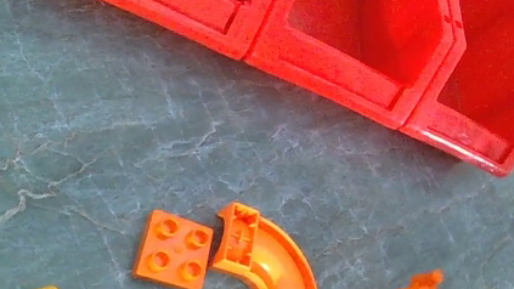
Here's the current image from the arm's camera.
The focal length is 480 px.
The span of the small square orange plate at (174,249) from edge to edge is 3.3 cm.
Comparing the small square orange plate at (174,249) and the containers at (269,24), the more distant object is the containers.
